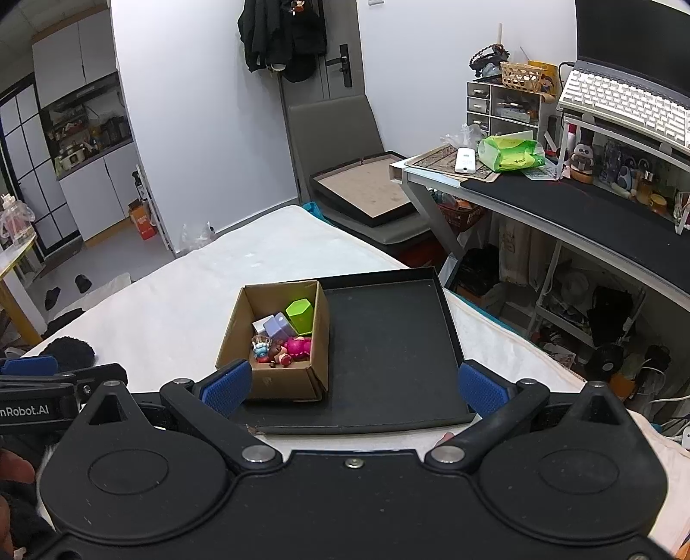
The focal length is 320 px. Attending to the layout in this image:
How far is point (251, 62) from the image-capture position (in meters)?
1.240

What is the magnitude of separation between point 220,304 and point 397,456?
71.0 centimetres

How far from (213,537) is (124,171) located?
2.975 meters

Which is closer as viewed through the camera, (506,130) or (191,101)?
(506,130)

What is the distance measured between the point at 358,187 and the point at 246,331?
2.247 ft

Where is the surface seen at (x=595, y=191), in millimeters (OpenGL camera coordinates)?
(501, 191, -512)

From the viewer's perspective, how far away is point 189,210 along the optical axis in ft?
5.313

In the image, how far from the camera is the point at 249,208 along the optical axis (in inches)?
73.48

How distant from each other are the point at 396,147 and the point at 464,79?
0.438 m

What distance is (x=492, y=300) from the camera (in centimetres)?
100.0

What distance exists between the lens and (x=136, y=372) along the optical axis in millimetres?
543

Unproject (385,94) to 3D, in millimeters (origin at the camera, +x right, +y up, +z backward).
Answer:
(118, 733, -1090)

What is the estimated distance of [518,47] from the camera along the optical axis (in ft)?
1.974

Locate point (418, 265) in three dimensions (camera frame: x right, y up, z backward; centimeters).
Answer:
(20.6, 5.9, -103.6)

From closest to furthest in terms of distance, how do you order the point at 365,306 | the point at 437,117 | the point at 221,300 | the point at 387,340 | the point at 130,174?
the point at 387,340
the point at 365,306
the point at 221,300
the point at 437,117
the point at 130,174

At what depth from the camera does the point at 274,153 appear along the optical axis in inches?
71.09

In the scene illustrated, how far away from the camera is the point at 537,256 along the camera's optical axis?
0.765m

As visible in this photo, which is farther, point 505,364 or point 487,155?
point 487,155

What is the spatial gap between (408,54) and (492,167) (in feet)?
2.179

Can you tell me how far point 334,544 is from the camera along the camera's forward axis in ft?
0.115

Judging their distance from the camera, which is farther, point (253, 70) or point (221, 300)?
point (253, 70)

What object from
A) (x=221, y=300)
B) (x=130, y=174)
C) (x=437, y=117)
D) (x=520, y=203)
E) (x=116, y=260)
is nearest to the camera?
(x=520, y=203)

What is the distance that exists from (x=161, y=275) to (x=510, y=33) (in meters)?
1.203
